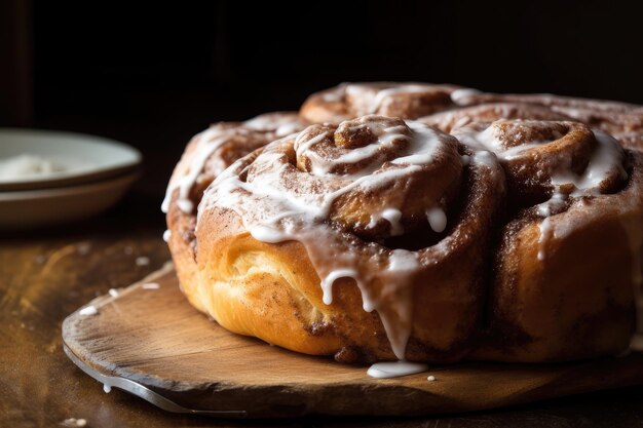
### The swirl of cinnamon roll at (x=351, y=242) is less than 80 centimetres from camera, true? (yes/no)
yes

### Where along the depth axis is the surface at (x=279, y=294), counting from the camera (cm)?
48 centimetres

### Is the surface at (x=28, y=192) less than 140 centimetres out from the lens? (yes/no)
yes

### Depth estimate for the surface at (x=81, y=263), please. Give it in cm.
64 centimetres

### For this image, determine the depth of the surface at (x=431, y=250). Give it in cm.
46 centimetres

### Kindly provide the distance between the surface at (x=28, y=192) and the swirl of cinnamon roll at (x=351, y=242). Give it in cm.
26 centimetres

